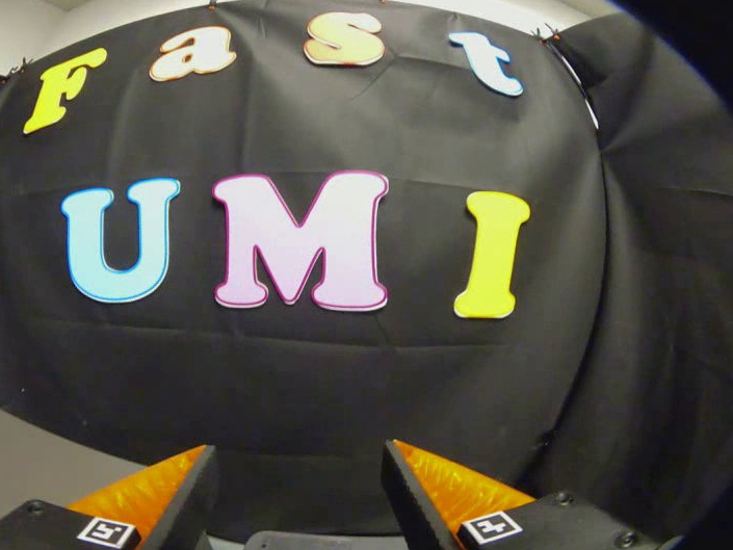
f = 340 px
* **closest to lens, the surface at (152, 357) or the surface at (498, 363):** surface at (152, 357)
* **the surface at (376, 338) camera distance (cm):** 70.2
* **true distance the surface at (508, 363) to the surface at (152, 357) (cm):** 84.2
